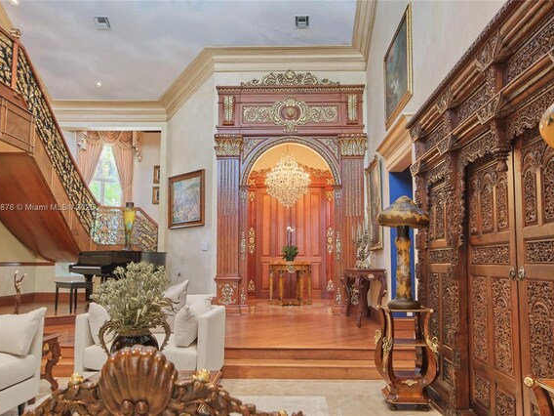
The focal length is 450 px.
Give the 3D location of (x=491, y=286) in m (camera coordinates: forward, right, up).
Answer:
(3.19, 1.52, -0.56)

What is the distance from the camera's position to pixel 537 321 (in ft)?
8.24

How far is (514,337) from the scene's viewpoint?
2769 millimetres

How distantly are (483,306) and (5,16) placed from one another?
9.45 meters

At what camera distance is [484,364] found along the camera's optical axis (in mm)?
3277

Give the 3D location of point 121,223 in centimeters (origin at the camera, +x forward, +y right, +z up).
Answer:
(1029, -352, -34)

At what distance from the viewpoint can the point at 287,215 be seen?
38.2 ft

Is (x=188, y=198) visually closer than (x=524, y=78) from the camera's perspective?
No

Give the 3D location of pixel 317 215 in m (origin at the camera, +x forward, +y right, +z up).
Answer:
(11.67, 1.05, -0.19)

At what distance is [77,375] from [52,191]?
7.51m

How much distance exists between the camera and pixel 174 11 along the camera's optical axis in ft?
26.1

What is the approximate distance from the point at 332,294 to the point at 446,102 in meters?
8.11

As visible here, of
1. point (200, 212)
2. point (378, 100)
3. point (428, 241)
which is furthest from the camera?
point (200, 212)

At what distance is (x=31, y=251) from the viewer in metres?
9.69

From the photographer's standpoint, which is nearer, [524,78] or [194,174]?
[524,78]

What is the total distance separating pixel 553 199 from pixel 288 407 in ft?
9.34

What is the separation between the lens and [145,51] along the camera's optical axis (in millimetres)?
9084

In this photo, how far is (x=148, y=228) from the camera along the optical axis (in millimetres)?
11113

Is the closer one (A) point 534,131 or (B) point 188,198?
(A) point 534,131

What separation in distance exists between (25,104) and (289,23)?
456 centimetres

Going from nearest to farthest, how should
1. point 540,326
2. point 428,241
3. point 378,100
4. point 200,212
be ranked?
point 540,326 < point 428,241 < point 378,100 < point 200,212

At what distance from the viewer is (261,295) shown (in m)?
11.5

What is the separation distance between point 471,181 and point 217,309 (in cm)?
279
